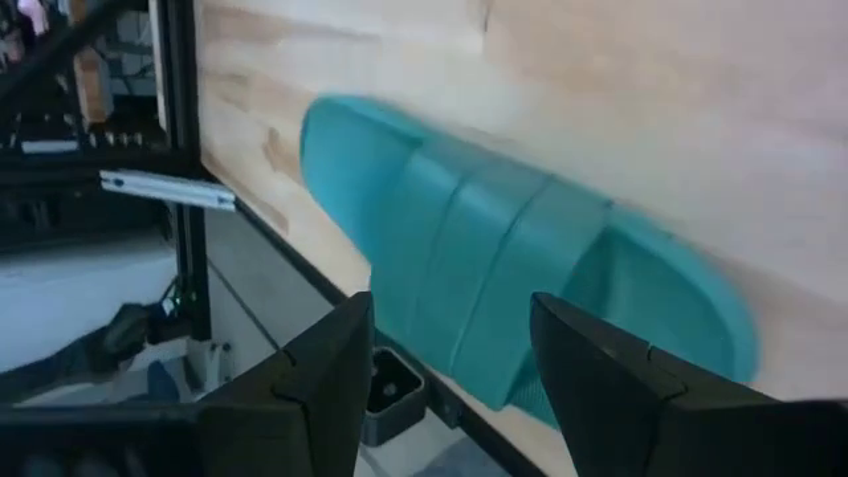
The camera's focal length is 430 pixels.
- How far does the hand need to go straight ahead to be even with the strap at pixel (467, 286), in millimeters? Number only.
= 45
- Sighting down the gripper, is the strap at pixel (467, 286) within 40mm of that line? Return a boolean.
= True
